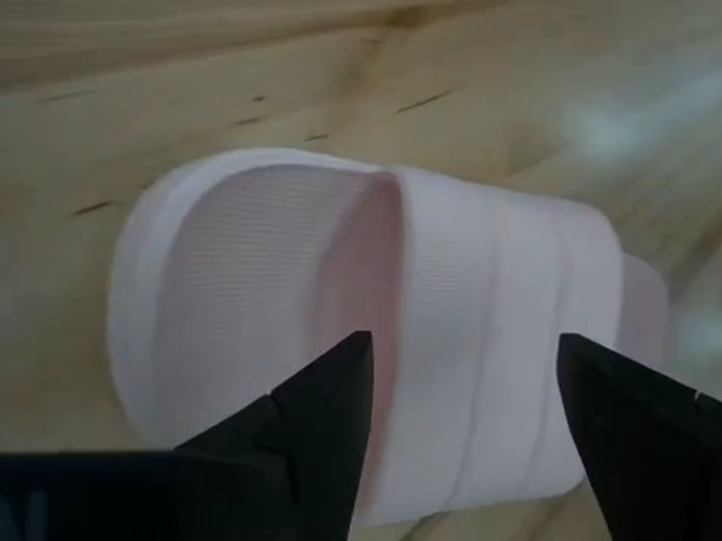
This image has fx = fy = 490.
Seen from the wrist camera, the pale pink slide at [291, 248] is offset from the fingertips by 4.7 cm to the left.
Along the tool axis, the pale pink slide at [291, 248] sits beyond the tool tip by 3.6 cm.
